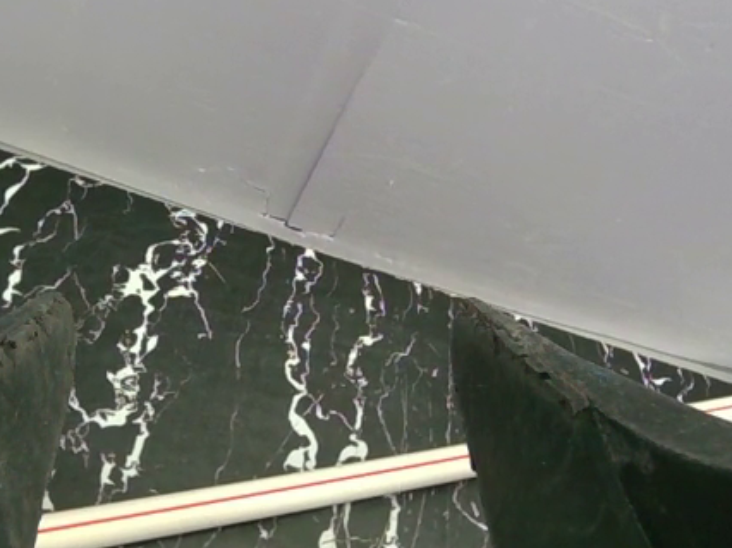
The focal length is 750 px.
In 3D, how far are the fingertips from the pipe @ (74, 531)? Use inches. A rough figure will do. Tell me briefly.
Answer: The pipe @ (74, 531) lies roughly 14 inches from the fingertips.
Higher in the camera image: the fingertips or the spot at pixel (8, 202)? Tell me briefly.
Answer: In the camera image, the spot at pixel (8, 202) appears higher than the fingertips.
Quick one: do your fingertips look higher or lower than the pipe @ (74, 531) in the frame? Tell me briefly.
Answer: In the frame, the fingertips appear higher than the pipe @ (74, 531).
